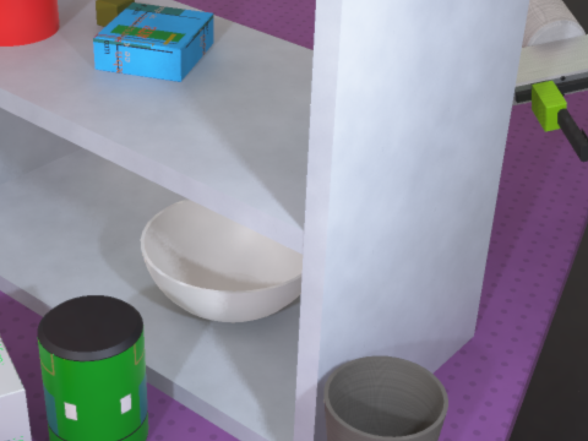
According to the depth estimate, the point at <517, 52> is 30.4 in from the camera.
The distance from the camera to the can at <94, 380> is 28.4 in.
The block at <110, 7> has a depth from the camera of 36.1 in.
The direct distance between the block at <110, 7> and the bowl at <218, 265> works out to 9.8 in.
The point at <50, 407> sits 29.6 in from the camera.
